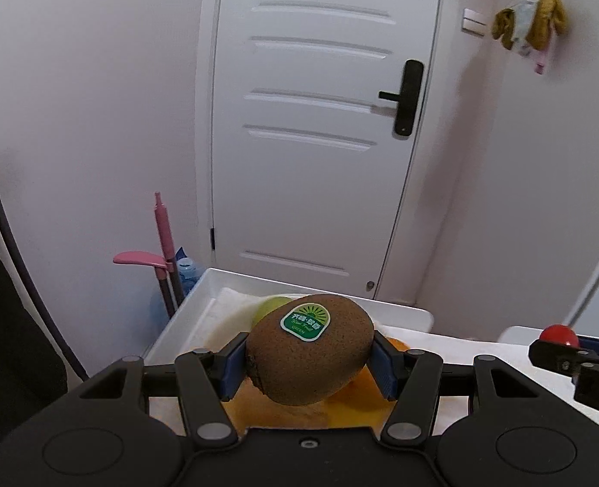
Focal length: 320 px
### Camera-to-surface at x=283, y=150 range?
Estimated at 116.1cm.

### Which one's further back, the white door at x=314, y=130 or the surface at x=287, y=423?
My answer is the white door at x=314, y=130.

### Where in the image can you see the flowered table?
I don't see the flowered table anywhere in the frame.

